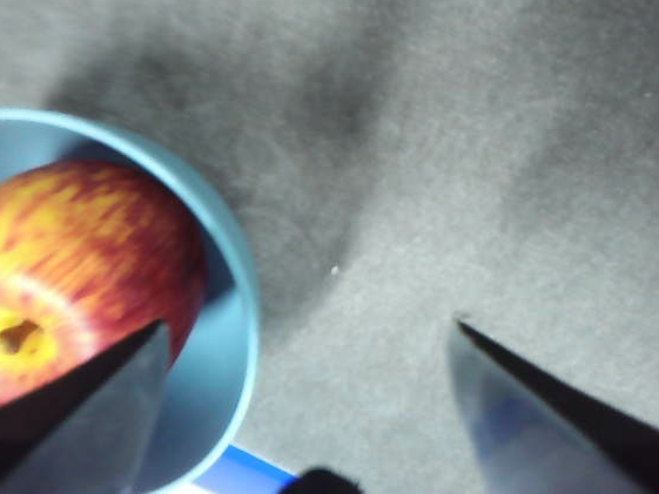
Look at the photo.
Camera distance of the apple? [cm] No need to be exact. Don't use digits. thirteen centimetres
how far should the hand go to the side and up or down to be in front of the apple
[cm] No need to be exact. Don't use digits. left: six centimetres; up: two centimetres
